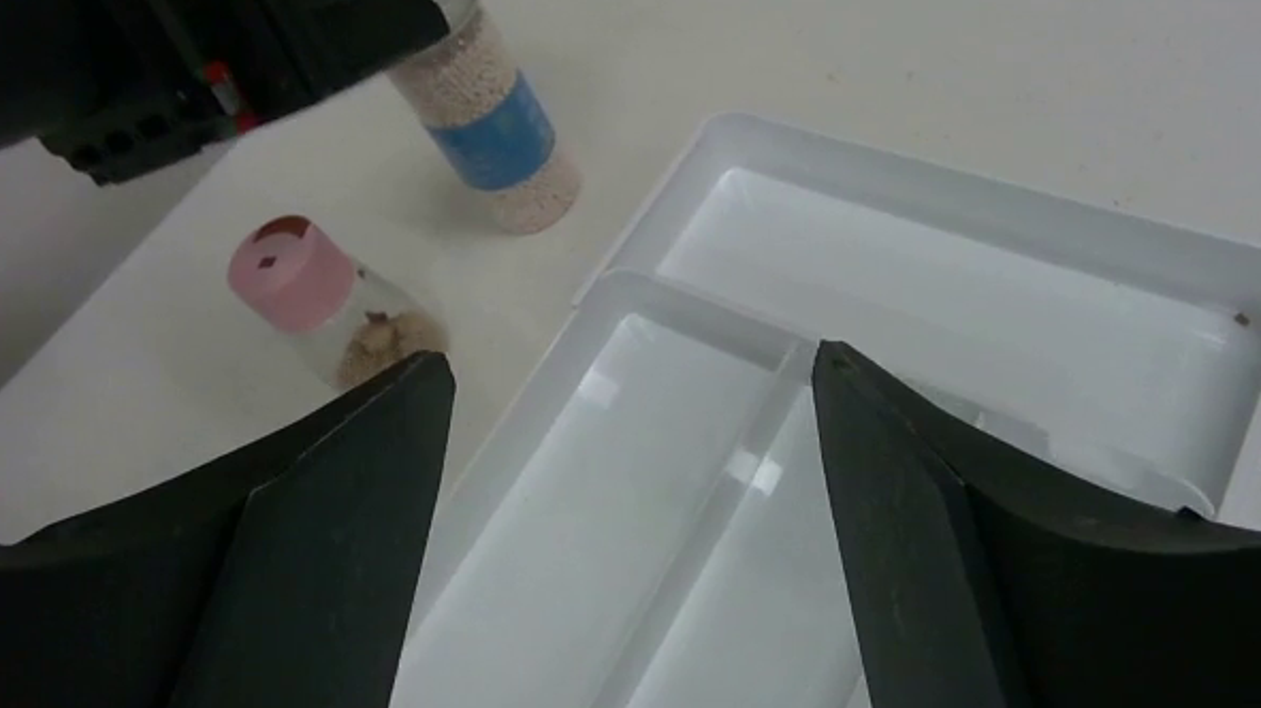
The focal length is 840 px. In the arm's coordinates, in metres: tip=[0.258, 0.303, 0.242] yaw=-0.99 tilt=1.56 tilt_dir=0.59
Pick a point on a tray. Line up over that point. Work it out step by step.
Tray: at (634, 585)
Where the gripper would land: (827, 661)
Error right in the picture: about -0.076 m
Error up in the picture: about 0.037 m
Picture right, in the arm's axes = (cos(yaw), sin(yaw)) = (cos(-0.99), sin(-0.99)) = (0.549, -0.836)
Picture up, in the arm's axes = (-sin(yaw), cos(yaw)) = (0.836, 0.549)
Move = error right * picture right + error up * picture up = -0.076 * (0.549, -0.836) + 0.037 * (0.836, 0.549) = (-0.011, 0.084) m
Target = tip + move = (0.258, 0.303) + (-0.011, 0.084) = (0.247, 0.387) m
Distance to move = sqrt((-0.011)^2 + 0.084^2) = 0.085 m
Lined up before the move (within 0.02 m)? 0.085 >= 0.02, so no
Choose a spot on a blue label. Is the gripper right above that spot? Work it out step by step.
Blue label: at (496, 152)
Where the gripper would land: (827, 661)
Error right in the picture: about -0.130 m
Error up in the picture: about 0.241 m
Picture right, in the arm's axes = (cos(yaw), sin(yaw)) = (cos(-0.99), sin(-0.99)) = (0.549, -0.836)
Picture up, in the arm's axes = (-sin(yaw), cos(yaw)) = (0.836, 0.549)
Move = error right * picture right + error up * picture up = -0.130 * (0.549, -0.836) + 0.241 * (0.836, 0.549) = (0.130, 0.241) m
Target = tip + move = (0.258, 0.303) + (0.130, 0.241) = (0.388, 0.544) m
Distance to move = sqrt(0.130^2 + 0.241^2) = 0.274 m
Lined up (within 0.02 m)? 0.274 >= 0.02, so no
